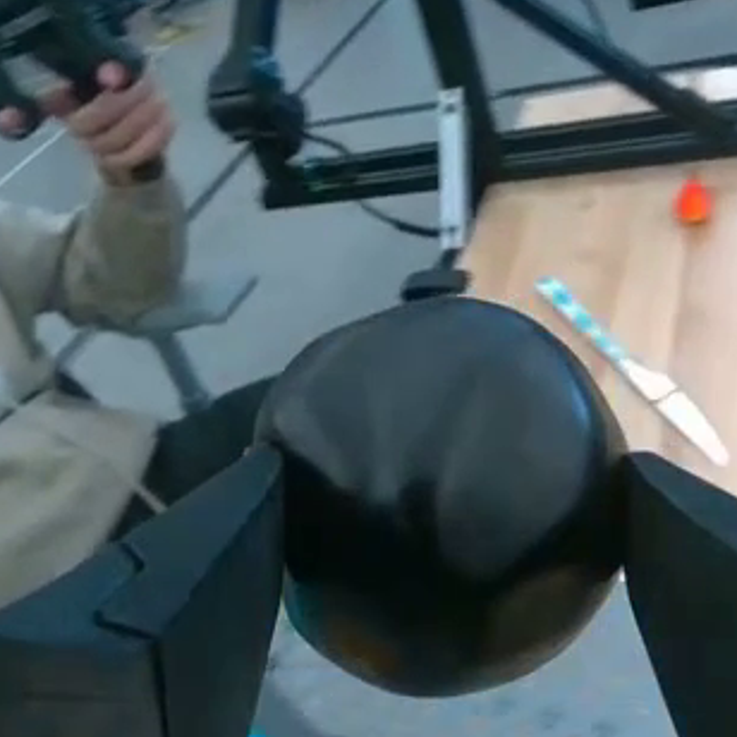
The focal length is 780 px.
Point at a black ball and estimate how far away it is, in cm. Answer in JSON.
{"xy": [439, 424], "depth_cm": 9.8}
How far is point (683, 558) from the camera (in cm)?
8.4
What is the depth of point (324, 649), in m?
0.105
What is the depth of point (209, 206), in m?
3.195
